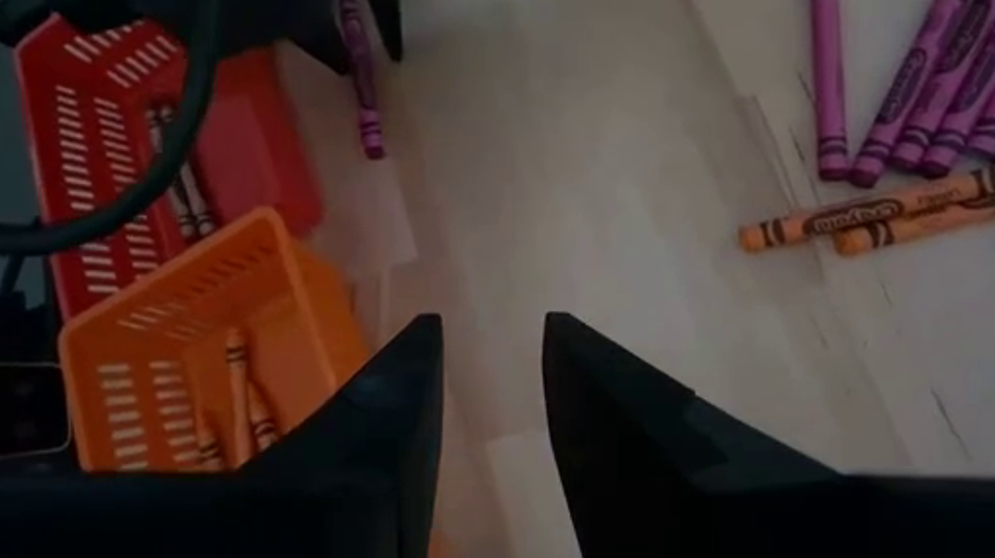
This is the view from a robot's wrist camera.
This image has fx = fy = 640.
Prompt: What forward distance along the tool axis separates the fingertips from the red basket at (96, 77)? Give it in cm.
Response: I'd say 24 cm.

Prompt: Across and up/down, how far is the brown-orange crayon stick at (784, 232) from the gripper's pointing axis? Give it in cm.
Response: Shift 11 cm to the right and 2 cm down.

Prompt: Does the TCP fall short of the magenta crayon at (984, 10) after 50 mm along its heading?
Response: Yes.

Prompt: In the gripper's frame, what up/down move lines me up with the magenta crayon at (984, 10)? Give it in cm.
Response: The TCP, moving up or down in the gripper frame to center on the magenta crayon at (984, 10), needs to go 5 cm up.

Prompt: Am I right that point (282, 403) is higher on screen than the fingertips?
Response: No.

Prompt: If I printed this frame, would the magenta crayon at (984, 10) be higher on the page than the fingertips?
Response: Yes.

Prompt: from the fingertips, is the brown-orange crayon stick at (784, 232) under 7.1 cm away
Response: No.

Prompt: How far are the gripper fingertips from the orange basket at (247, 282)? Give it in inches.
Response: 7 in.

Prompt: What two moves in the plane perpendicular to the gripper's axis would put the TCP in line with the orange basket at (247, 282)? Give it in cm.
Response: The in-plane displacement from the gripper axis to the orange basket at (247, 282) amounts to 9 cm to the left and 6 cm down.

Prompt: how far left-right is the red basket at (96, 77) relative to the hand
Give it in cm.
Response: Close to 18 cm to the left.

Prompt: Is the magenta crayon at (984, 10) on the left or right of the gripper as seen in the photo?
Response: I'd say right.

